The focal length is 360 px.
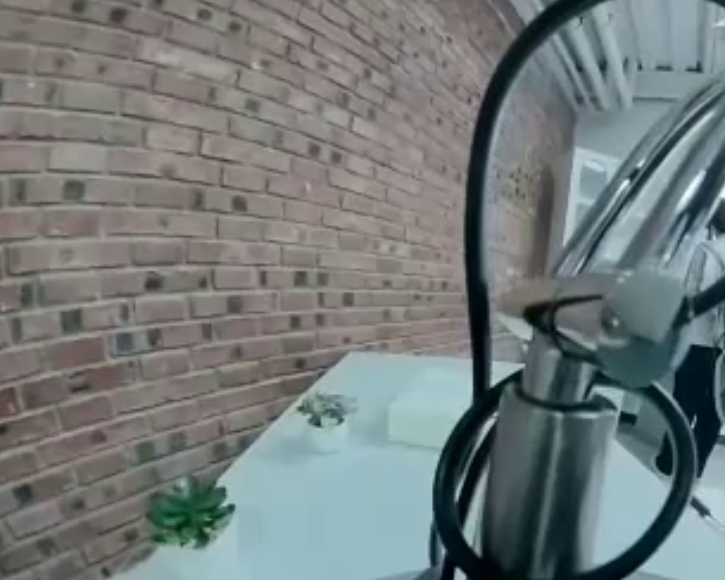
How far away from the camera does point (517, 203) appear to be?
6.611ft

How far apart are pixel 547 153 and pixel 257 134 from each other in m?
2.096

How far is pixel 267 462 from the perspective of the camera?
471mm

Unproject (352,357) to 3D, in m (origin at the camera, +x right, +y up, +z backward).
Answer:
(-0.034, -0.205, -1.132)

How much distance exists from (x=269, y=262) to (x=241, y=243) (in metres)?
0.092

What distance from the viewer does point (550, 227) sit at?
95.55 inches

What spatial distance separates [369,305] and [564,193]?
5.186ft

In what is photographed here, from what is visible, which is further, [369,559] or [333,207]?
[333,207]

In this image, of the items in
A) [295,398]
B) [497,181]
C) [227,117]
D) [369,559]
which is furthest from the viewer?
[497,181]

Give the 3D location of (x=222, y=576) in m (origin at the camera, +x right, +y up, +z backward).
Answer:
(-0.136, -0.221, -0.250)

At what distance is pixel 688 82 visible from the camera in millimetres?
2025

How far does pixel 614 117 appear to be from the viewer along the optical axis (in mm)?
2507

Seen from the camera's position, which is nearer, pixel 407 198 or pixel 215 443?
pixel 215 443

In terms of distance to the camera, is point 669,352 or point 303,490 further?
point 303,490

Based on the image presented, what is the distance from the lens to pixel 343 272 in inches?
46.78

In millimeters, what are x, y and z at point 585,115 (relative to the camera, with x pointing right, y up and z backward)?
(1727, 1617, -2674)

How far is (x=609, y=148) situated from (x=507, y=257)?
5.314ft

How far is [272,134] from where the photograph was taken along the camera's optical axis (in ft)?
3.210

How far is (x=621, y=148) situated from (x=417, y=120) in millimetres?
2198

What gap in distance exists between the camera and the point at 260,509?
1.171 ft

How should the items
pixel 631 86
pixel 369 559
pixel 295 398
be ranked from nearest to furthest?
pixel 369 559
pixel 295 398
pixel 631 86

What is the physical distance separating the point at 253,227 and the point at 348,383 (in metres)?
0.457

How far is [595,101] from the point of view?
7.929 feet
